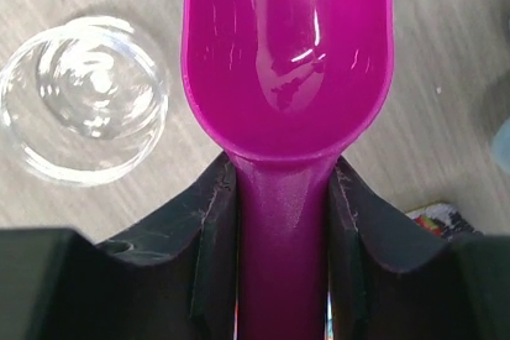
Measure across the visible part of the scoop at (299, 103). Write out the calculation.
Actual size ≈ 4.9 cm
Opposite edges: (190, 103), (380, 103)
Size in pixels = 380 - 190 = 190 px
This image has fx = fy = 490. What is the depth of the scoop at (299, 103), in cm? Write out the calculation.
Distance = focal length * actual size / size in pixels = 490 * 4.9 / 190 = 12.6 cm
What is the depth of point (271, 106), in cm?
13.0
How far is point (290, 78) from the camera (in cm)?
13.4
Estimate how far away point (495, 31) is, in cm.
34.2
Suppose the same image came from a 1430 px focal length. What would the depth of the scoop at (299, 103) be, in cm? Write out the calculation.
Distance = focal length * actual size / size in pixels = 1430 * 4.9 / 190 = 36.9 cm
